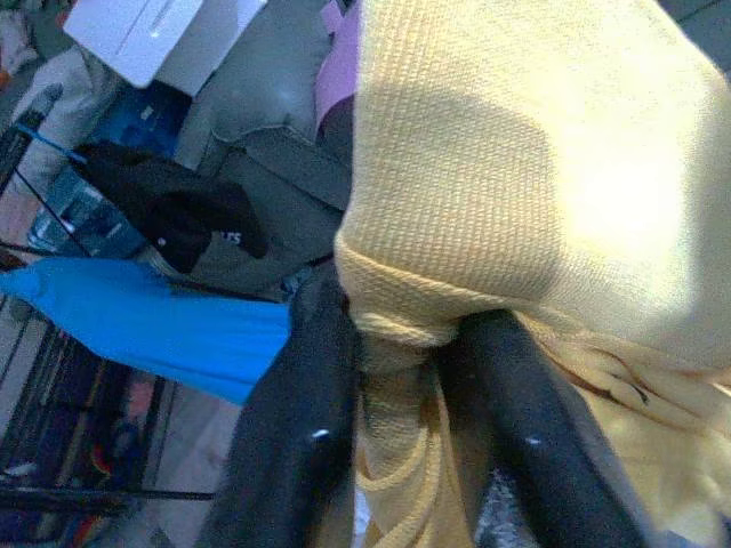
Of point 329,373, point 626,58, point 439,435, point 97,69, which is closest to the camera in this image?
point 329,373

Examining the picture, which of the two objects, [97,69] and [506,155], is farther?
[97,69]

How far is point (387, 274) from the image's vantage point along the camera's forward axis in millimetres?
65

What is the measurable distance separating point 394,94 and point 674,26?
10.1 centimetres

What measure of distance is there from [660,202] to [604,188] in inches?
1.21

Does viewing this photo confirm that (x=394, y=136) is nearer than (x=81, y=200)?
Yes

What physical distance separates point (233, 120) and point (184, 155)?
18.6cm

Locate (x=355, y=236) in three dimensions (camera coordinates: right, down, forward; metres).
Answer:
(-0.002, -0.005, 0.066)

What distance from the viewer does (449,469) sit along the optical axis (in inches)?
3.35

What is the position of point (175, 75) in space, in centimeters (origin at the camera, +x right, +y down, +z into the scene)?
(-43.4, -44.2, 104.8)

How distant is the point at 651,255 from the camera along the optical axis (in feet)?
0.355

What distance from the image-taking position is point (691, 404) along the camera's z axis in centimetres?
14.4

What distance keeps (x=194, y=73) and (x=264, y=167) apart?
0.295 m

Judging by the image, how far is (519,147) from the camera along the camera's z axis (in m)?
0.074

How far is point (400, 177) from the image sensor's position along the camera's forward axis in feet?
0.215

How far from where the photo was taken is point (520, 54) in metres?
0.080

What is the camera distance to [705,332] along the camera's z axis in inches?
5.08

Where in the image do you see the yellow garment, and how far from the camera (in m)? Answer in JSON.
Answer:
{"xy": [514, 206], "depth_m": 0.070}
